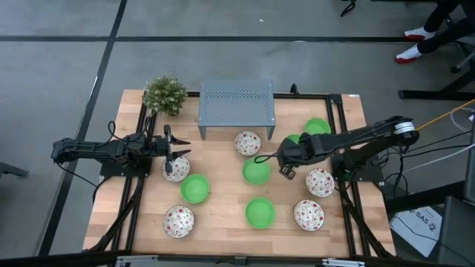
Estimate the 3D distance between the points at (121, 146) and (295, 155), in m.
0.621
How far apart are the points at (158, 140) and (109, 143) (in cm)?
19.9
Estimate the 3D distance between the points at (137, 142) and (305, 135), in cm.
60.4
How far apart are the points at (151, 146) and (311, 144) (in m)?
0.567
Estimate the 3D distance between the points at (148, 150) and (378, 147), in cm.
80.4
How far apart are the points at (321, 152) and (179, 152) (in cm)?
51.2
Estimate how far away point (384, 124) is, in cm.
66.6
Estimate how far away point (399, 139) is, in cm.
66.4
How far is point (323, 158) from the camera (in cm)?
71.1
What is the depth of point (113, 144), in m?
0.872
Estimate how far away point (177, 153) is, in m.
0.899
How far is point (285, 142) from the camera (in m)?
0.860
